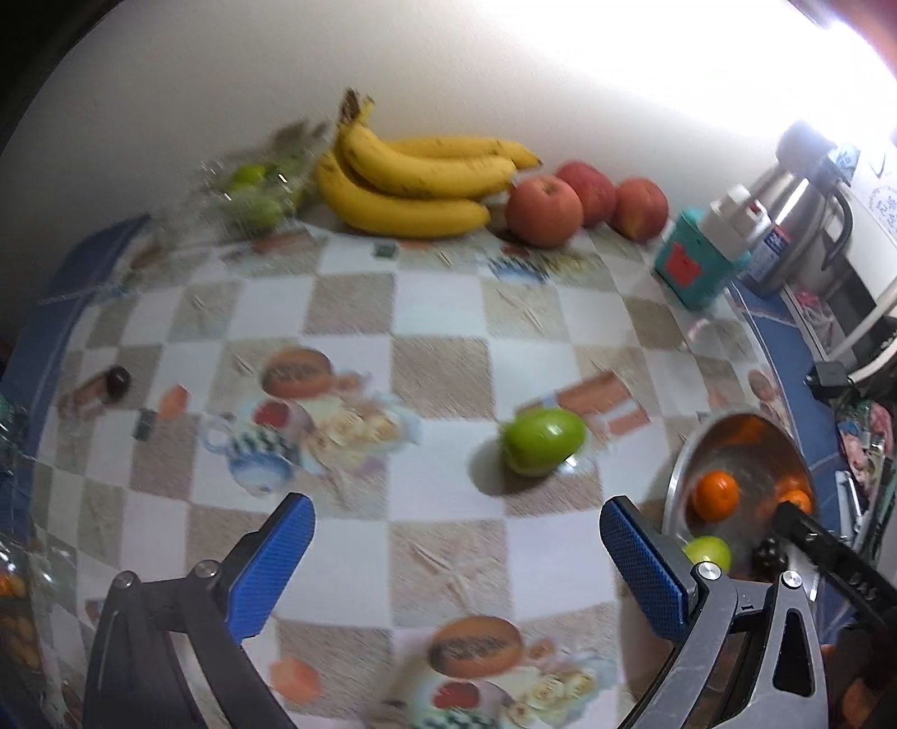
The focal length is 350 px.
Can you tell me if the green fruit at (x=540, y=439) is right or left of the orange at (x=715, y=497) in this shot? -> Left.
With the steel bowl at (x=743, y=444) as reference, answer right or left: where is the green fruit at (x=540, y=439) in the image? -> Left.
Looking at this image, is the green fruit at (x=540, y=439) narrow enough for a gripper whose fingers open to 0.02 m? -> Nope.
